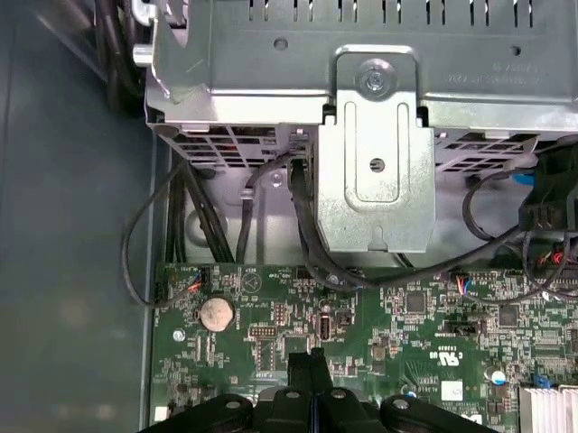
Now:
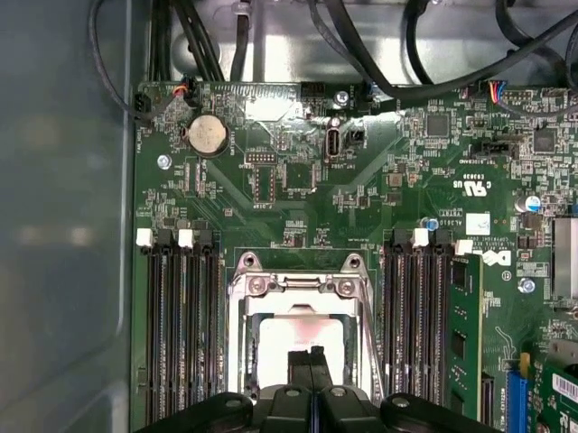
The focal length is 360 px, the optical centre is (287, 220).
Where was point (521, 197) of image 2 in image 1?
[489, 366]
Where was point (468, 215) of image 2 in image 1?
[443, 382]
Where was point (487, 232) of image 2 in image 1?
[460, 398]
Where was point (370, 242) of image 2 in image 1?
hidden
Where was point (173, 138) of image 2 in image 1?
[187, 313]
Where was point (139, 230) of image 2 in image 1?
[157, 403]
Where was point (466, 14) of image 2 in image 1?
[441, 199]
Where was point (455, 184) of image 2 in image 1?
[431, 355]
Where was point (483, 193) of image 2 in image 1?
[456, 363]
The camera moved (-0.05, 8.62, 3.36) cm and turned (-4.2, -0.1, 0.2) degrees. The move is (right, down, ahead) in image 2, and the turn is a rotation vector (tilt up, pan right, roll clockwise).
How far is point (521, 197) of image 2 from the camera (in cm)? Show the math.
In image 1: (489, 366)
Lens distortion: small
Without the rotation = (489, 366) rotated by (4.2, 0.1, -0.2) degrees = (485, 336)
Disparity in y = 336 - 197 = 139 px
Pixels from centre = 336 - 220 = 116 px
Depth = (focal length * move down - pixels from centre * move ahead) / disparity = (360 * 8.62 - 116 * 3.36) / 139 = (3103.2 - 389.76) / 139 = 2713.44 / 139 = 19.5 cm
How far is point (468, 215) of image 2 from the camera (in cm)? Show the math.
In image 1: (443, 382)
Lens distortion: small
Without the rotation = (443, 382) rotated by (4.2, 0.1, -0.2) degrees = (440, 351)
Disparity in y = 351 - 215 = 136 px
Pixels from centre = 351 - 220 = 131 px
Depth = (focal length * move down - pixels from centre * move ahead) / disparity = (360 * 8.62 - 131 * 3.36) / 136 = (3103.2 - 440.16) / 136 = 2663.04 / 136 = 19.6 cm
